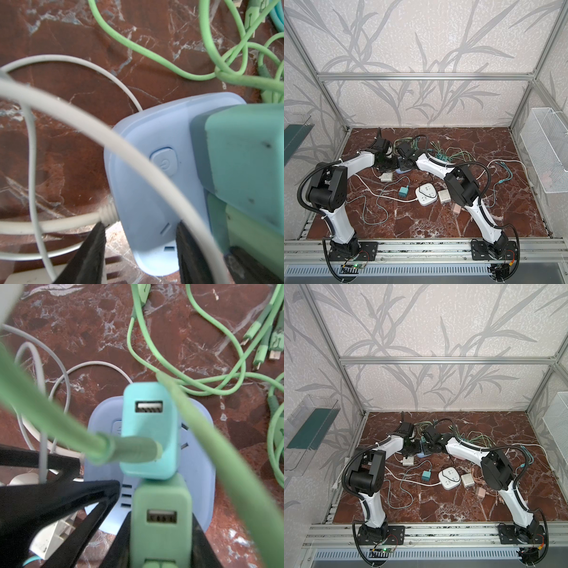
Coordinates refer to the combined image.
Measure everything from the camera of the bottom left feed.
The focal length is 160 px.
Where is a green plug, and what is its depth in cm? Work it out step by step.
Position in the image: (161, 502)
Edge pixels: (130, 520), (192, 520)
Span in the image = 192 - 130 = 62 px
Actual span ≈ 2.6 cm
Distance = focal length · actual span / span in the image = 160 · 2.6 / 62 = 6.7 cm
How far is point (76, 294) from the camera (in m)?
0.19
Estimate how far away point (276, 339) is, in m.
0.13
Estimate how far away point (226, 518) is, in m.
0.13
